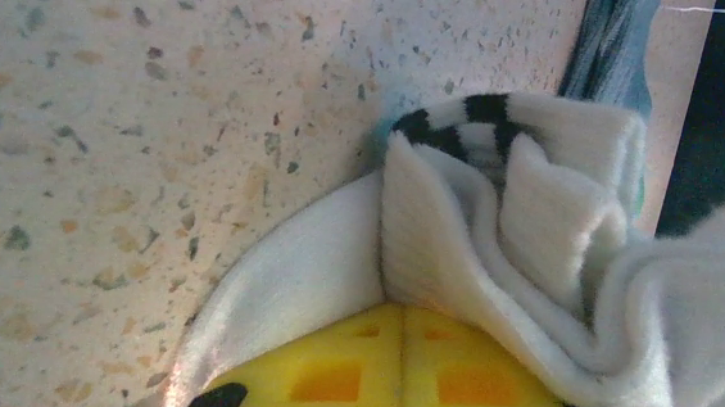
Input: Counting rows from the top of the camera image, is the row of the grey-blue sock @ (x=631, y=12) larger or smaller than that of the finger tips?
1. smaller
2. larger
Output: 1
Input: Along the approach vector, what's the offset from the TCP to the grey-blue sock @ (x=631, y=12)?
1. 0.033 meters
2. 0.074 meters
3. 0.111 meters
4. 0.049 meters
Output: 3
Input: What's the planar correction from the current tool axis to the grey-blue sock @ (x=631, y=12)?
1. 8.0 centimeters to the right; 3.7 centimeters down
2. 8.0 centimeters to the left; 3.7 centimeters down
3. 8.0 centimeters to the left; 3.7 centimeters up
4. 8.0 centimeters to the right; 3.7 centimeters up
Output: 4
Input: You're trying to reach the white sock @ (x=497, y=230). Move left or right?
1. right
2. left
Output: 1
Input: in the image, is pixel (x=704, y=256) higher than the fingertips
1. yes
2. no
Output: 1
